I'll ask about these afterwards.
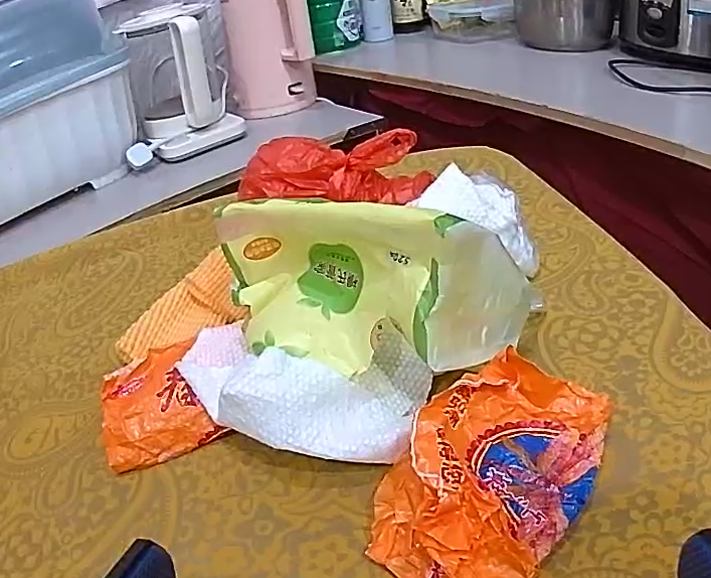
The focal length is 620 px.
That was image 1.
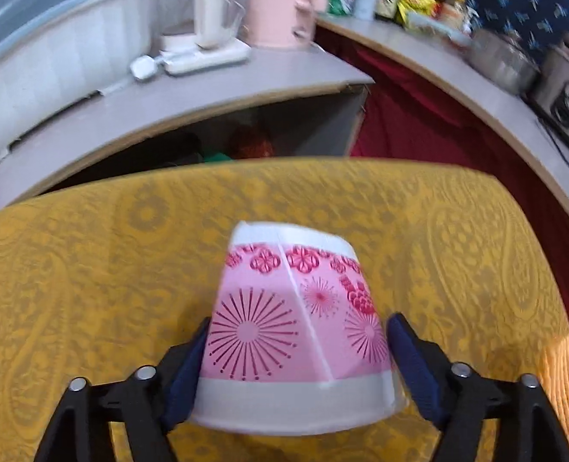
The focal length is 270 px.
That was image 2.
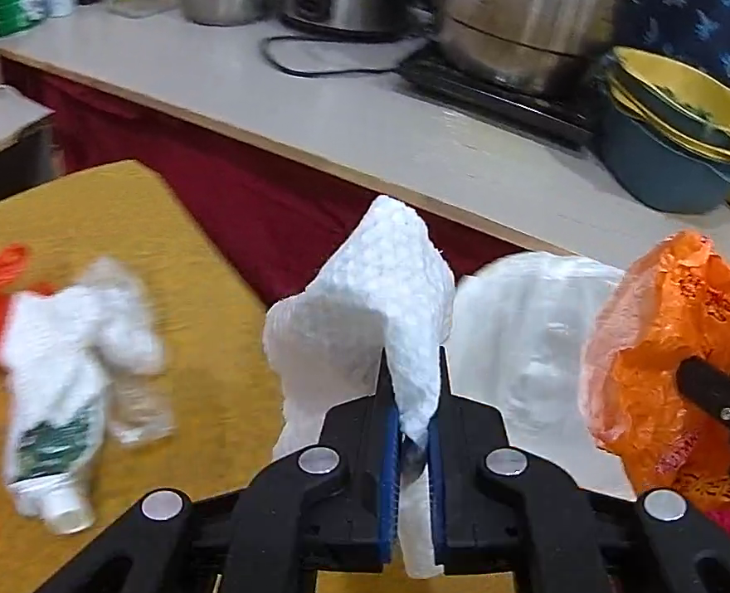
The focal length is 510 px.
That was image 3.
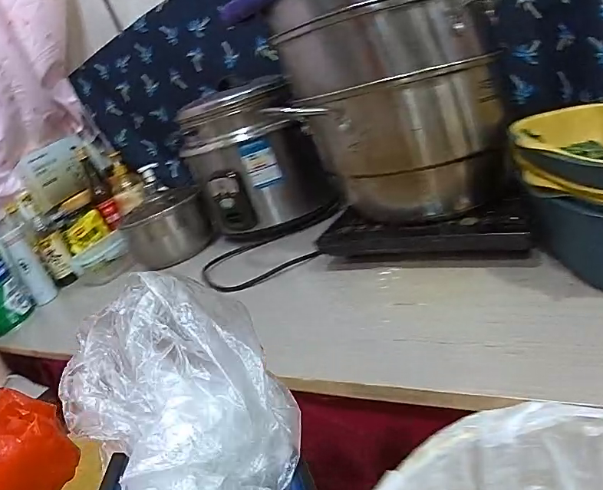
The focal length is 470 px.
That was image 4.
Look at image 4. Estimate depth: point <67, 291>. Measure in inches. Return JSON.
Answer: {"result_in": 39.6}
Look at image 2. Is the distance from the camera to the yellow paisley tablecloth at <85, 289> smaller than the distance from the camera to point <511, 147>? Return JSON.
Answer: {"result": true}
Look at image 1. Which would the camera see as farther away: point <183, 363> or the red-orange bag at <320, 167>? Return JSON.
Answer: {"result": "red-orange bag at <320, 167>"}
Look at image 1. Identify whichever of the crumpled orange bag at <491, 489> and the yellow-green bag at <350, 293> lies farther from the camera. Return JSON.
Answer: {"result": "yellow-green bag"}
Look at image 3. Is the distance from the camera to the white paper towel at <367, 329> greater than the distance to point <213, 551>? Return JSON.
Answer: {"result": true}
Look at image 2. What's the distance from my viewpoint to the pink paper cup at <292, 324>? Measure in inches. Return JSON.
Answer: {"result_in": 3.4}
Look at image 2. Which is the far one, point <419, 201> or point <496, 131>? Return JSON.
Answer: {"result": "point <496, 131>"}
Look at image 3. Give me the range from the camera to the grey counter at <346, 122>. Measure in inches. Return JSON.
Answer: {"result_in": 22.6}
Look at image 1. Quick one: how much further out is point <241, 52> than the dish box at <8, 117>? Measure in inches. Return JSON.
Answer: {"result_in": 10.1}
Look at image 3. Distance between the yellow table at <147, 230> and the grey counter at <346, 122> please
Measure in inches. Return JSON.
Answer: {"result_in": 10.4}
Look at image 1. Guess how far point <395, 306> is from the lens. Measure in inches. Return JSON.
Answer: {"result_in": 12.4}
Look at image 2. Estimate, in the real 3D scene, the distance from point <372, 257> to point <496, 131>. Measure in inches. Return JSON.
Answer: {"result_in": 12.4}
